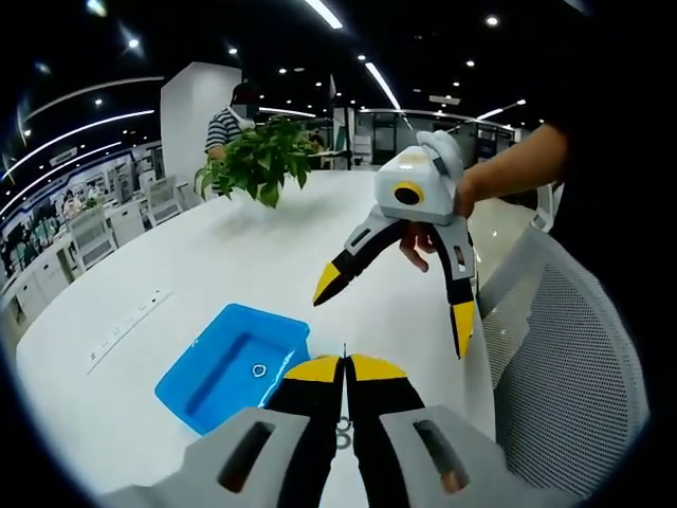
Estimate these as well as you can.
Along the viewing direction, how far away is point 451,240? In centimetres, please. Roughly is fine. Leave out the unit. 20
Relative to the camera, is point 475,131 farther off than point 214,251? yes
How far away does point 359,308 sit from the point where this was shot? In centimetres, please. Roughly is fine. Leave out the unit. 34
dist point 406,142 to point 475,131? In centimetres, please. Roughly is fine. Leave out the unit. 200
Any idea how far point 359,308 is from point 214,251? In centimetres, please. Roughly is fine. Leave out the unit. 42
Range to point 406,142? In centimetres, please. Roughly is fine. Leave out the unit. 538
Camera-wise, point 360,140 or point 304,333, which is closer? point 304,333
